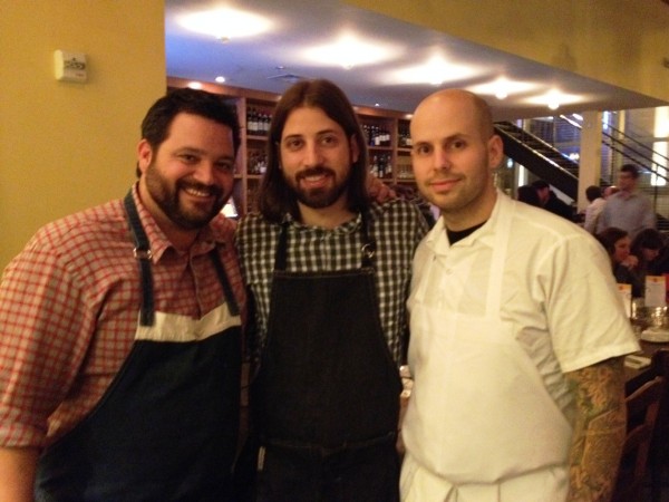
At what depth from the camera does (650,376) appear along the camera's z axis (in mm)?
2639

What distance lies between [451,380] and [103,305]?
0.79 m

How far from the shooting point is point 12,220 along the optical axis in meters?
2.52

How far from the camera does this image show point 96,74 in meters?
2.74

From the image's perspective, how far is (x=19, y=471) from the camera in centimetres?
117

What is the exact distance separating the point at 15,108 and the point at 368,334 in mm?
1868

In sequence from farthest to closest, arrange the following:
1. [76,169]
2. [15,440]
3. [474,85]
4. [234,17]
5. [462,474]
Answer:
[474,85] > [234,17] > [76,169] > [462,474] > [15,440]

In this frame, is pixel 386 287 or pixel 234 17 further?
pixel 234 17

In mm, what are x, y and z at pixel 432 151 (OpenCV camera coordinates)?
(241, -247, 1499)

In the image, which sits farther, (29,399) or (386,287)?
(386,287)

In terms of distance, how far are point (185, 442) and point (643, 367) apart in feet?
7.31

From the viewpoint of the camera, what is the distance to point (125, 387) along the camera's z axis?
1.26 metres

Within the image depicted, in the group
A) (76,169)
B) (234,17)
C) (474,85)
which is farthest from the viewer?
(474,85)

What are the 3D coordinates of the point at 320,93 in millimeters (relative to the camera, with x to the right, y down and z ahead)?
(-38, -431, 1656)

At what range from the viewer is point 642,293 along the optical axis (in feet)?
14.4

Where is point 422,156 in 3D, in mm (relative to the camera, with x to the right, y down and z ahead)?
(220, -237, 1521)

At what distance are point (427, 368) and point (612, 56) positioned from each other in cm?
669

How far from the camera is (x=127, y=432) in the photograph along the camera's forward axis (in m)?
1.27

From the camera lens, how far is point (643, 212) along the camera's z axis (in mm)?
6438

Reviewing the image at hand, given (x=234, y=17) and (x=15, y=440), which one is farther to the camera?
(x=234, y=17)

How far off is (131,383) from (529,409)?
0.87m

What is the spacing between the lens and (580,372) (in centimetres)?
130

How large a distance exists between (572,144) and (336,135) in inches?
479
